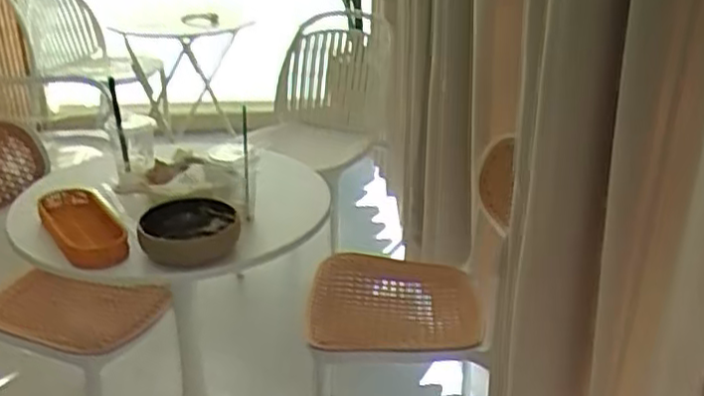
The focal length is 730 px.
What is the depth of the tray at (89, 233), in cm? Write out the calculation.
Edge pixels: (58, 189), (112, 267)
Physical size ≈ 14.8 cm
Size in pixels = √((112 - 58)² + (267 - 189)²) = 95 px
Distance = focal length × physical size / size in pixels = 730 × 14.8 / 95 = 113.7 cm
